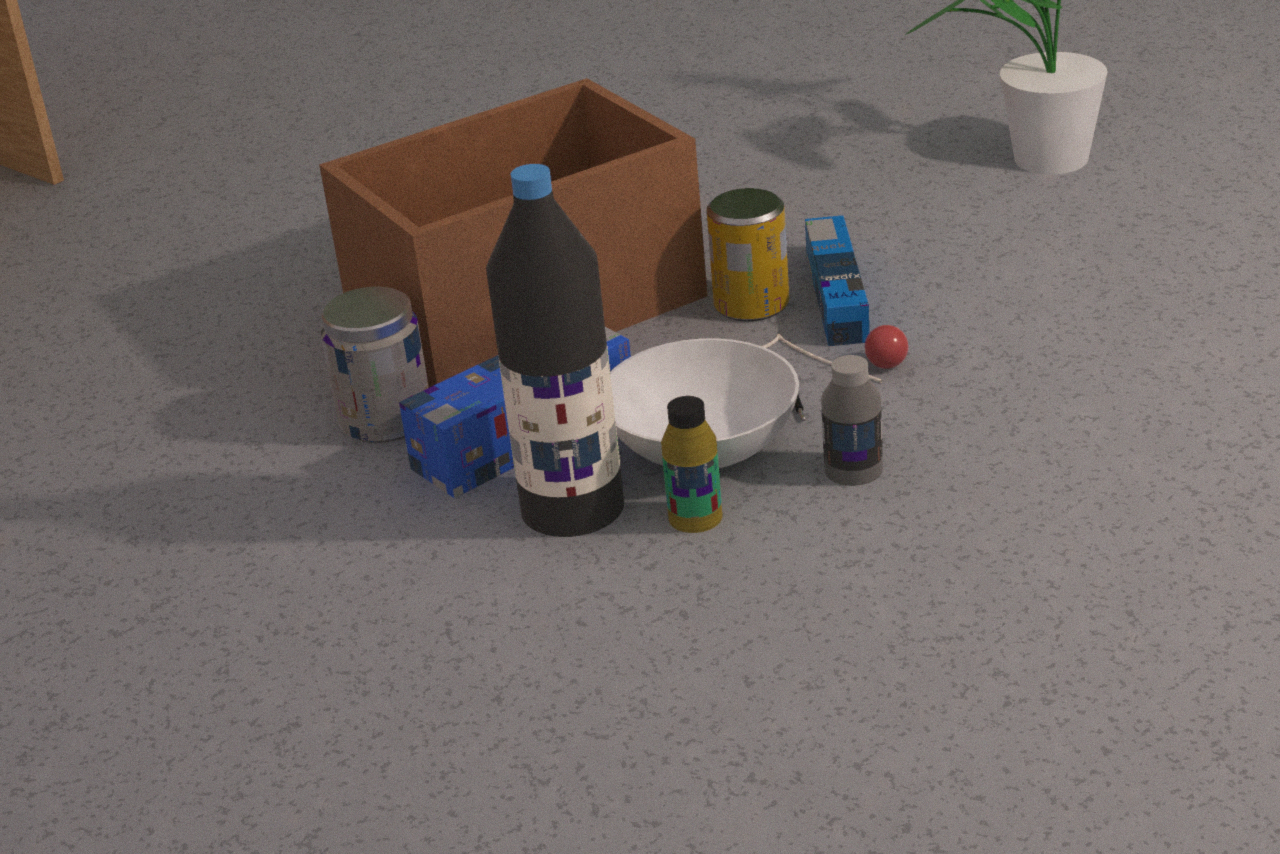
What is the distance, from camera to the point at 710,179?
2247 mm

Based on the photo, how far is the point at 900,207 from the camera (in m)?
2.149

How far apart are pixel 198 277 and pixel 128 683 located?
681mm

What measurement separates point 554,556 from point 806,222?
54.1 centimetres

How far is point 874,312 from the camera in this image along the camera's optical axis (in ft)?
6.448

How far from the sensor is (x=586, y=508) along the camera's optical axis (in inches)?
66.16

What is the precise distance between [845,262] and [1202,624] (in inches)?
22.90

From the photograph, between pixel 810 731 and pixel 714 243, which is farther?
pixel 714 243

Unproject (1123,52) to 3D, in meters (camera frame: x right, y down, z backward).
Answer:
(0.578, -0.448, -2.444)

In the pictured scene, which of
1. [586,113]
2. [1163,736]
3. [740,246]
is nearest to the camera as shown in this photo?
[1163,736]

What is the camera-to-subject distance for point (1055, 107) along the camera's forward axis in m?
2.128

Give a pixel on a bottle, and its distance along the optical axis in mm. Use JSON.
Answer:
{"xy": [691, 467], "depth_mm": 1647}

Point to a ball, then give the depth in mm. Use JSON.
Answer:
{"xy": [886, 346], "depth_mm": 1850}

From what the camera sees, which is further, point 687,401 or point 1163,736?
point 687,401

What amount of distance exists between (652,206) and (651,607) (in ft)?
1.593

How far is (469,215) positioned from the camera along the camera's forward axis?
1.833m

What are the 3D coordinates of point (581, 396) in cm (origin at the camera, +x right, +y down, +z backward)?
(-4.7, -2.4, -162.7)

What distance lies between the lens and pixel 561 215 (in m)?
1.578

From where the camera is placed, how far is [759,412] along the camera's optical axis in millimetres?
1805
